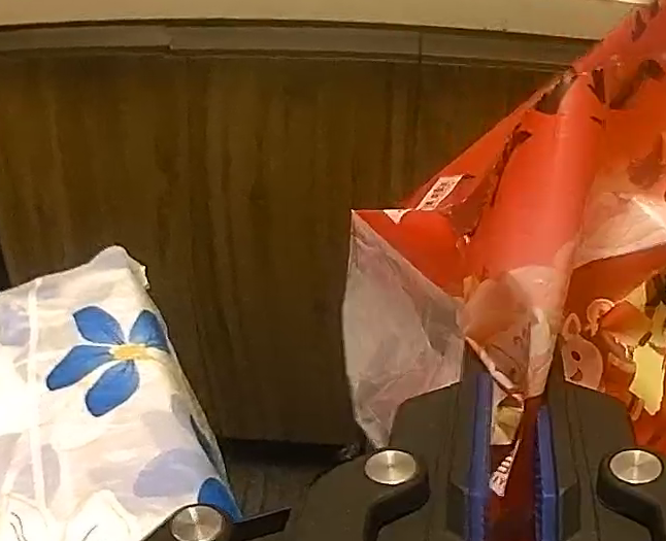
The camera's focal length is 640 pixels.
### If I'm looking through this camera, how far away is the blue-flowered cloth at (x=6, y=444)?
30.1 cm.

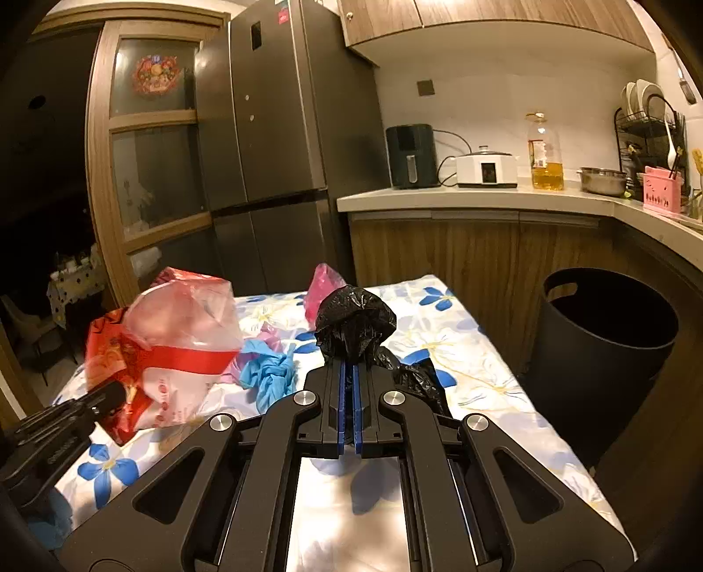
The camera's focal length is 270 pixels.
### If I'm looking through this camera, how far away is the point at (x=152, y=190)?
101.9 cm.

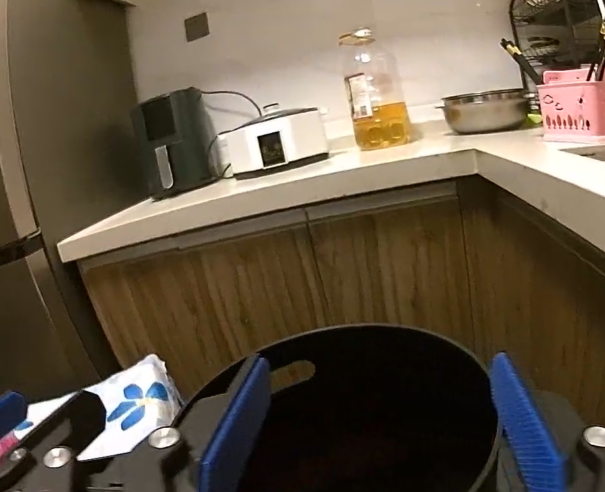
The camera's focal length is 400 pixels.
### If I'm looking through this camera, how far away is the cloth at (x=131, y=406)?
43.8 cm.

